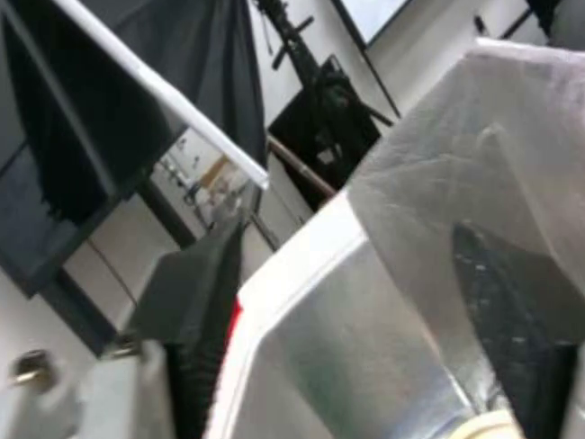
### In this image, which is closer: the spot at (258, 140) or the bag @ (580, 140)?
The bag @ (580, 140).

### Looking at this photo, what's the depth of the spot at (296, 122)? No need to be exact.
260 cm.

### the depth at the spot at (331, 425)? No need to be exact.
34 cm.

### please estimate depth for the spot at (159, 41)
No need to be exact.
106 cm.

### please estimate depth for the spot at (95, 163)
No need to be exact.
93 cm.

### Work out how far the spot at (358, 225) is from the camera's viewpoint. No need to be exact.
30 cm.

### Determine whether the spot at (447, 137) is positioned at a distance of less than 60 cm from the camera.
Yes.

